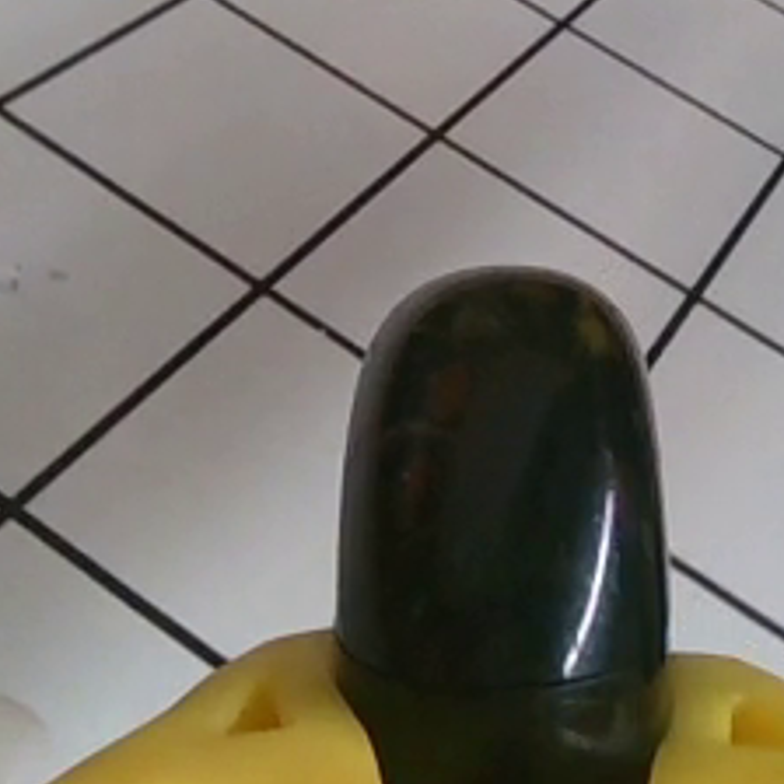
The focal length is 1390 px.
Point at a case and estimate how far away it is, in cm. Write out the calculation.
Location: (502, 554)
Edges: (334, 637), (666, 637)
Span in pixels = 666 − 334 = 332 px
Actual span ≈ 2.0 cm
Depth = focal length × actual span ÷ span in pixels = 1390 × 2.0 ÷ 332 = 8.4 cm
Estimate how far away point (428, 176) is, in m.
0.447
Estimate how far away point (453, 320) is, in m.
0.089
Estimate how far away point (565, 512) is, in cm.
8.1
